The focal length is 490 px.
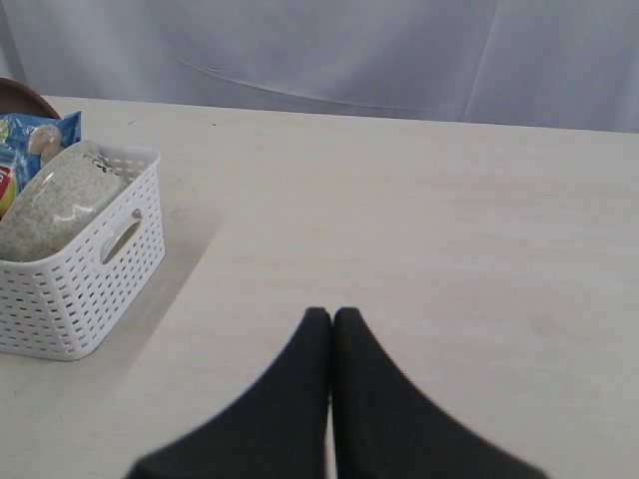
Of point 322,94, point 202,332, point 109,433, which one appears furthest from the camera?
point 322,94

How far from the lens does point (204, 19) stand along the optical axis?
922mm

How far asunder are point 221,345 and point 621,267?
1.103ft

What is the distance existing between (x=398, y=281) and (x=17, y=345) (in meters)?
0.276

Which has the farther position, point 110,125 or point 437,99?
point 437,99

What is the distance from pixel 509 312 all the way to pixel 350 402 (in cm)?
33.3

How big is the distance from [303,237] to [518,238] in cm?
19.8

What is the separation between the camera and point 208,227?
1.519 feet

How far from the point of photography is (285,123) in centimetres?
66.3

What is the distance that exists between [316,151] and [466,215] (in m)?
0.202

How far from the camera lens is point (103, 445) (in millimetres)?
285

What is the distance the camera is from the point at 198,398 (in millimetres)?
310

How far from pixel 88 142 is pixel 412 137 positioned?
0.399 m

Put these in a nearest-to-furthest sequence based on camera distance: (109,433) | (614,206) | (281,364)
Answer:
1. (281,364)
2. (109,433)
3. (614,206)

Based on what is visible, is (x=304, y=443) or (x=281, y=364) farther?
(x=281, y=364)

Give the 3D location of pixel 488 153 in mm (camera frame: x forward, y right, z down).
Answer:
(595, 205, -80)

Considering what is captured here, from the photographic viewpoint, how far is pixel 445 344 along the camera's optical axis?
13.71 inches

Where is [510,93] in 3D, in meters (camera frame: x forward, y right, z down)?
(0.885, 0.343, -0.226)

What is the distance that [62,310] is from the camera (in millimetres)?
300

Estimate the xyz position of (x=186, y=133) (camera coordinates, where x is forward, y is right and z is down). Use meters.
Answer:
(0.635, -0.170, -0.111)

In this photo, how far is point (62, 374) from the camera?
32.4 centimetres

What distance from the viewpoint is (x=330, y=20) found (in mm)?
893

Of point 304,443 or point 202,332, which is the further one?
point 202,332
